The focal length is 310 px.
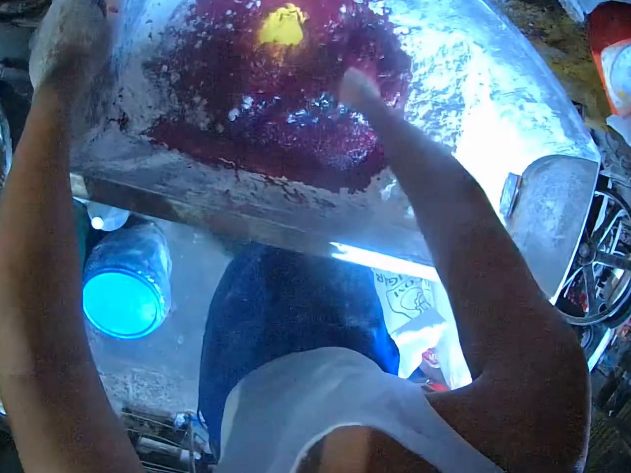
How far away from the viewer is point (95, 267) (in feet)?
2.445

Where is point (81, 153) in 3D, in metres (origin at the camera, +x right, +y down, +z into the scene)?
(-0.294, -0.104, 0.294)

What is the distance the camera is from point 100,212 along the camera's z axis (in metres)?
0.741

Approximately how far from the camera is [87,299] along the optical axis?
741 millimetres

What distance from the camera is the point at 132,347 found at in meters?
1.166

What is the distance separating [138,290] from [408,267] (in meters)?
0.794

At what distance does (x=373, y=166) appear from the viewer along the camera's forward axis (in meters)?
0.618

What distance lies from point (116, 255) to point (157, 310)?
0.222 metres

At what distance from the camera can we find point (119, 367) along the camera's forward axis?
116.5cm

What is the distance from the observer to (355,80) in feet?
1.680

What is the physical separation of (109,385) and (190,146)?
1440mm

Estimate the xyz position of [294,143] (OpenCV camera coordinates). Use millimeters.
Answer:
(-38, -175, 559)

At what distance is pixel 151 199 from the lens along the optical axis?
288 mm

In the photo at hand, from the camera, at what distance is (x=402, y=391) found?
0.770 feet

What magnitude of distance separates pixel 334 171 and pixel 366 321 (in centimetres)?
29.5

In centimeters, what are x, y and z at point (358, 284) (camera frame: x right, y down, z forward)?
(8.2, 9.1, 57.4)
